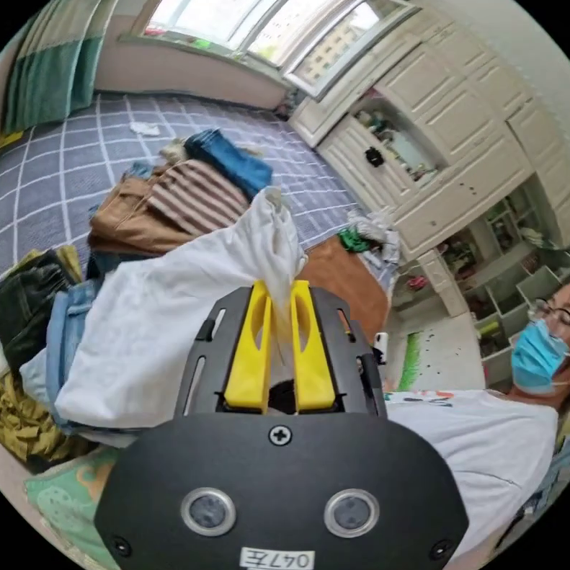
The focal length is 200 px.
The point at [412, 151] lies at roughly 6 feet from the camera.
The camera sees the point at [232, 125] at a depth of 5 feet.
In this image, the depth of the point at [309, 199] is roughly 5 feet.
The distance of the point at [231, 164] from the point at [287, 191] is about 3 feet.
